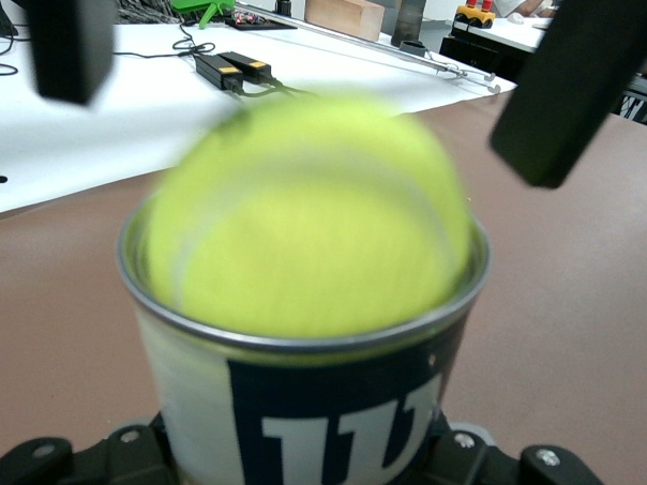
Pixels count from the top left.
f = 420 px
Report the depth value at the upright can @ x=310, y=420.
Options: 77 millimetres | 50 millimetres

77 millimetres

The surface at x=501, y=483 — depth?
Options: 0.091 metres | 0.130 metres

0.091 metres

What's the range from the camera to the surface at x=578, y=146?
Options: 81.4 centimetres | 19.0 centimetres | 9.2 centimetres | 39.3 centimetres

9.2 centimetres

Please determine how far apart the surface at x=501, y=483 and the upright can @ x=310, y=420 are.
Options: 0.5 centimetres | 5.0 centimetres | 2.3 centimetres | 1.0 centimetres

5.0 centimetres

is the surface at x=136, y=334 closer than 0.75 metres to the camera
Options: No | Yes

Yes

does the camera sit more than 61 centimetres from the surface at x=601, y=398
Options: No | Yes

No

